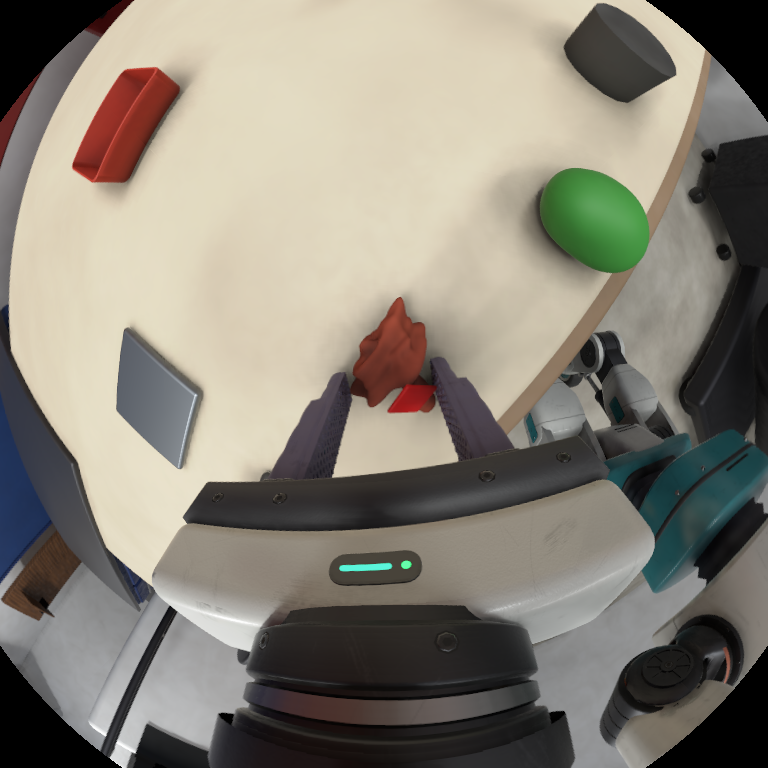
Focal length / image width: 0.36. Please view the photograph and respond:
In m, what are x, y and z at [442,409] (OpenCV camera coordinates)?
(0.035, 0.015, 0.165)

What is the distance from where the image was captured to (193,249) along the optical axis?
18.4 centimetres

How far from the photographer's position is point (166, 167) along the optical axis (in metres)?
0.151

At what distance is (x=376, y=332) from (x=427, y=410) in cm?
6.6

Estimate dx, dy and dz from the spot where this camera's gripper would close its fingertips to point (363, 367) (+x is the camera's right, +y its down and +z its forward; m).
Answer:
(-0.017, -0.007, -0.041)

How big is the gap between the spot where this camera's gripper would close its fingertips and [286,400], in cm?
9.2

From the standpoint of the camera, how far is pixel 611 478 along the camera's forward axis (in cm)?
34.6

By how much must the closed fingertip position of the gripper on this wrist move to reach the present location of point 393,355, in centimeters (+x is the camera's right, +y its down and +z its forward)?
(0.1, -1.4, -3.6)

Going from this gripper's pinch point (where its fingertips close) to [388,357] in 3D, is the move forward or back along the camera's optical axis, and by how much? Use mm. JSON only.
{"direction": "back", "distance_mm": 34}

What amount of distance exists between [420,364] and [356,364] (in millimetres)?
41

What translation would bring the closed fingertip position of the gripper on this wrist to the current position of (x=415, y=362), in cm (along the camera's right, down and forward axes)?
(1.5, -1.0, -3.7)

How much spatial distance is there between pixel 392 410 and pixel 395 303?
0.221 ft

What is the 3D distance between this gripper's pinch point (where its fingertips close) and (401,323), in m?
0.052

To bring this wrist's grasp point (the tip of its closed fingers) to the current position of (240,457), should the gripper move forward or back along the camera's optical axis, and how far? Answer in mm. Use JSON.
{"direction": "forward", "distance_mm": 50}

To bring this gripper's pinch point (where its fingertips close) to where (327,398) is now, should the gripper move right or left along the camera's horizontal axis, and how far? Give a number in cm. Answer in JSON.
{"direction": "left", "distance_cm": 3.8}

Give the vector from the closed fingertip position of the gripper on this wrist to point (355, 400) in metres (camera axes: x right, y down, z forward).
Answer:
(-0.027, 0.016, 0.016)

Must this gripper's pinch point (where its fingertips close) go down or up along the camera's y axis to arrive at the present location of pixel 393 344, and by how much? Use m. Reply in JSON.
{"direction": "up", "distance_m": 0.021}

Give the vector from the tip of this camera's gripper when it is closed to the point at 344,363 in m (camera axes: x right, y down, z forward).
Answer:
(-0.035, -0.013, 0.005)

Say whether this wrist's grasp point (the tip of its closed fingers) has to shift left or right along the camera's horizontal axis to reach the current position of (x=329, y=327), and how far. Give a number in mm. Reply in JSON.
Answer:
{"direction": "left", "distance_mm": 45}

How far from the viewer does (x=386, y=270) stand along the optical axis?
0.186 meters
